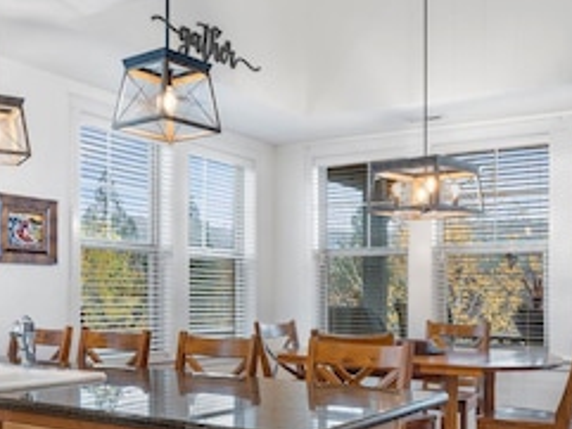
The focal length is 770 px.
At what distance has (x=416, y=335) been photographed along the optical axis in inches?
229

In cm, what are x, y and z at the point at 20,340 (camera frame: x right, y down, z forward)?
(-121, 58, 345)

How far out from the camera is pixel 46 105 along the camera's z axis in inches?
176

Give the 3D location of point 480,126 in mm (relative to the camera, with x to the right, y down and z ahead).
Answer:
(1397, -613, 5661)

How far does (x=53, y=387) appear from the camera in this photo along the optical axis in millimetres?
2547

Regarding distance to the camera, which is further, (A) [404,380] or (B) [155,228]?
(B) [155,228]

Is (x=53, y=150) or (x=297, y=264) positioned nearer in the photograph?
(x=53, y=150)

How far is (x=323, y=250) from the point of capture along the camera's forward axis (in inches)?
249

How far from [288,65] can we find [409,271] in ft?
5.82

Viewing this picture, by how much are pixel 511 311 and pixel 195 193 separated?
242 centimetres

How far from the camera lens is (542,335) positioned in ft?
17.6

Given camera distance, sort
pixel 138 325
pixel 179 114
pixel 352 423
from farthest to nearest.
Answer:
pixel 138 325
pixel 179 114
pixel 352 423

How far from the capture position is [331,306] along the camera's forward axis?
628cm

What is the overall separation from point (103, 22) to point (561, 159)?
3.19 m

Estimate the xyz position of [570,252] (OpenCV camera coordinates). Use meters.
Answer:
(1.93, 0.27, 5.25)

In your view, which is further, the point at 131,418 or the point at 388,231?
the point at 388,231

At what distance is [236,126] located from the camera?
19.1ft

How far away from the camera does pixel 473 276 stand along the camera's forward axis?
18.6ft

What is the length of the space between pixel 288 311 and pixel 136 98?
401 cm

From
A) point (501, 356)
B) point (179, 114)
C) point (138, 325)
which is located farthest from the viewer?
point (138, 325)

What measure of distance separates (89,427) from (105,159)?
9.91 feet

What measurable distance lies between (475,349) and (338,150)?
7.37 feet

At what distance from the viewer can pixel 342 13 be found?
5635 mm
